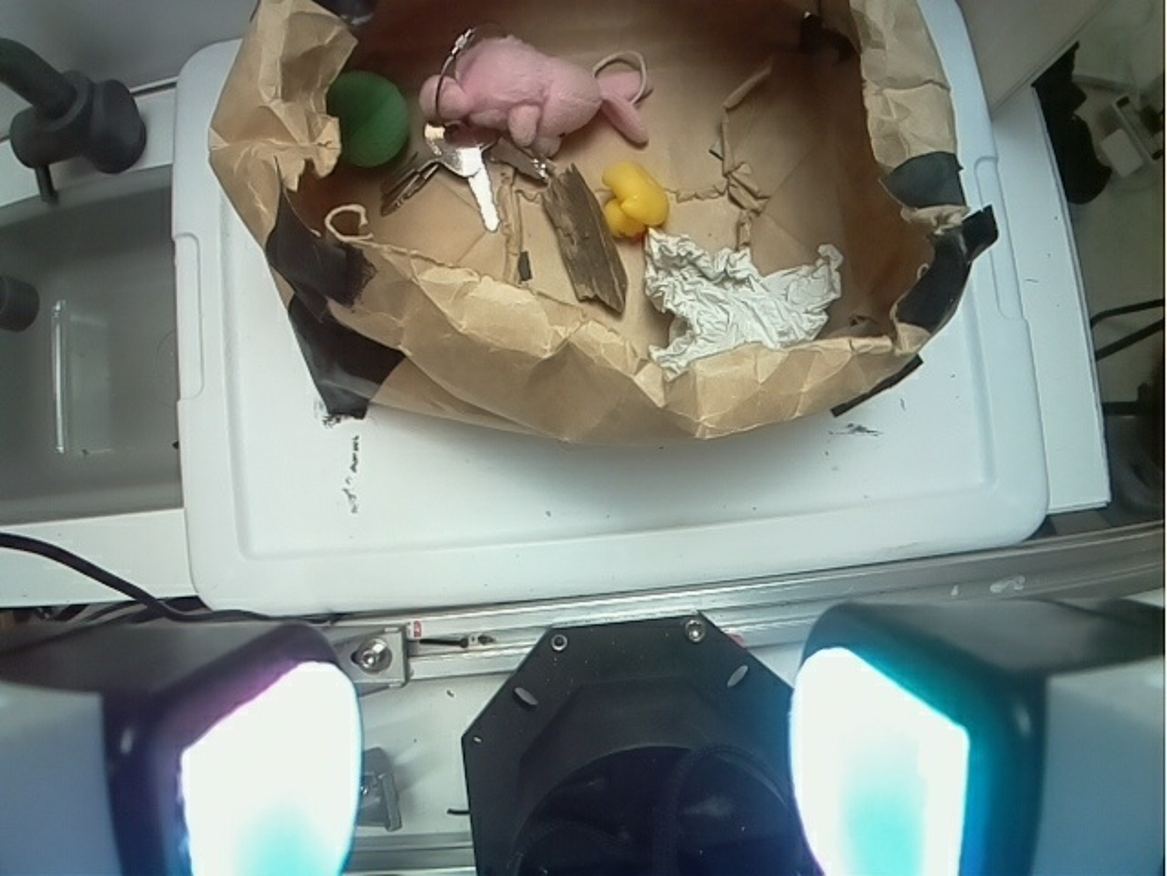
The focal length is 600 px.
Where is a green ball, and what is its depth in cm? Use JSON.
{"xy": [371, 114], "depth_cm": 26.7}
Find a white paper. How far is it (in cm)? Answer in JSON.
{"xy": [737, 303], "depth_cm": 25.3}
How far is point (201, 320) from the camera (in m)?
0.29
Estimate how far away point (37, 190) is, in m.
0.30
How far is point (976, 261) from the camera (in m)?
0.28
